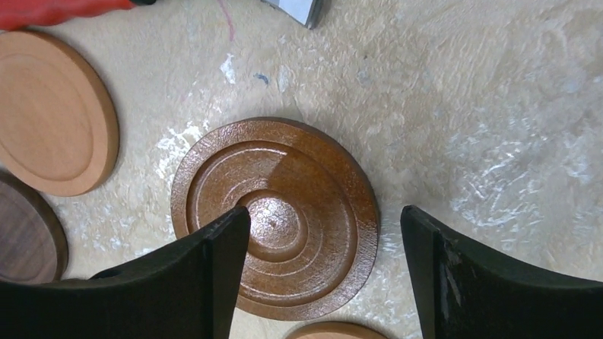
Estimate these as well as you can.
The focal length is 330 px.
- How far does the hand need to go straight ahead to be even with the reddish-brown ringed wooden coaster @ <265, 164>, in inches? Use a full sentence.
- Counting only the direction the gripper points, the reddish-brown ringed wooden coaster @ <265, 164> is ahead of the jaw tips by 0.9in.
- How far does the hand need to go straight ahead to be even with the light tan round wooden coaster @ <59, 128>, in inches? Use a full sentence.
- Counting only the direction the gripper points, the light tan round wooden coaster @ <59, 128> is ahead of the jaw tips by 2.0in.
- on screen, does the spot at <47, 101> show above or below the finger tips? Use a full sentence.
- In the image, the spot at <47, 101> is above the finger tips.
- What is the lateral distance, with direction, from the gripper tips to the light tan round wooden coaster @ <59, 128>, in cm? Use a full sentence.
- Measured sideways from the fingers, the position of the light tan round wooden coaster @ <59, 128> is 14.6cm to the left.
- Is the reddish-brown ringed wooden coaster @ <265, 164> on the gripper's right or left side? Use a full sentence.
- To center on the reddish-brown ringed wooden coaster @ <265, 164>, the arm must translate left.
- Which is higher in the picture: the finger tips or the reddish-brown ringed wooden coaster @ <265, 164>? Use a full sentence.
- In the picture, the reddish-brown ringed wooden coaster @ <265, 164> appears higher than the finger tips.
